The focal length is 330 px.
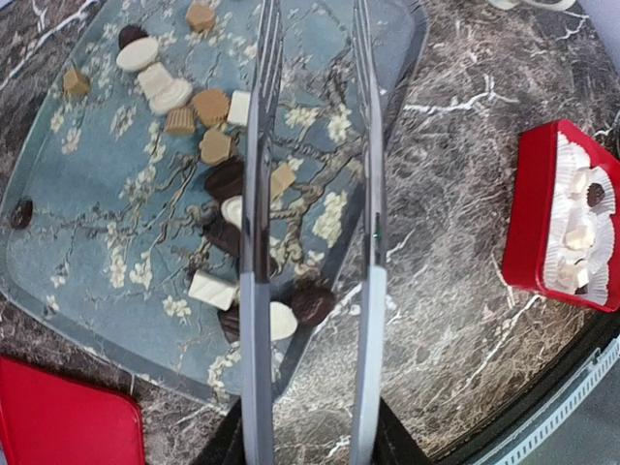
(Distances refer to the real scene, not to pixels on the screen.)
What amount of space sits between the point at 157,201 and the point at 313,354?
0.184m

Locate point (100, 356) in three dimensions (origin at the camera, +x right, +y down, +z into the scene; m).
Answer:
(-0.168, 0.102, 0.230)

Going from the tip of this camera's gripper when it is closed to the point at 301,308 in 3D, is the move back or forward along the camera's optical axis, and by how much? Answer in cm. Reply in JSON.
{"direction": "forward", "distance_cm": 15.5}

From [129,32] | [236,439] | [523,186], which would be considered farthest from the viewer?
[523,186]

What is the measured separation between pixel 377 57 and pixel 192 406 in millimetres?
367

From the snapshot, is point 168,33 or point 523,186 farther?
point 523,186

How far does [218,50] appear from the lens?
0.853 ft

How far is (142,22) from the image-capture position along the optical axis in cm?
25.1

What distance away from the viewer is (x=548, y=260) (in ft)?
0.979

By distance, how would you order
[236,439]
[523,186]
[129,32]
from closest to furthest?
[236,439] → [129,32] → [523,186]

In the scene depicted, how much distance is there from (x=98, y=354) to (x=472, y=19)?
528mm

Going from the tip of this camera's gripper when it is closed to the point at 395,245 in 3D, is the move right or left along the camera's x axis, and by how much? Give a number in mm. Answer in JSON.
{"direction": "right", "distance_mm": 81}

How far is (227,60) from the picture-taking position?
0.261m

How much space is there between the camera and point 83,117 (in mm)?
243

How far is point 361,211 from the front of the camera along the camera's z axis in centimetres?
26.4

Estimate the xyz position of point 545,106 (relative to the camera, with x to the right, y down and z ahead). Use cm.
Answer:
(31.1, -16.2, 32.2)

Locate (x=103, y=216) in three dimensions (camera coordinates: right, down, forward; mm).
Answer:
(-167, -14, 246)

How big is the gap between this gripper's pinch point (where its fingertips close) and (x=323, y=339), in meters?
0.190

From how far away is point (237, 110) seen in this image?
0.244m

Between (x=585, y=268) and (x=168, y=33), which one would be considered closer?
(x=168, y=33)

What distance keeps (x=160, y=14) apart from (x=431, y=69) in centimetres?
27.8

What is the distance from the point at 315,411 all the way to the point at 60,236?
0.913 feet

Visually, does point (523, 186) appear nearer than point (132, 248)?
No

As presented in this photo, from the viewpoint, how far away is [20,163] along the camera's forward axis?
0.735 ft

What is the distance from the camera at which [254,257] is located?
73mm

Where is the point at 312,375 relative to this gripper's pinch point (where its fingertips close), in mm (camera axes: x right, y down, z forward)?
(7, 71, 183)

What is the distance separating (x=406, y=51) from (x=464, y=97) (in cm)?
7.8
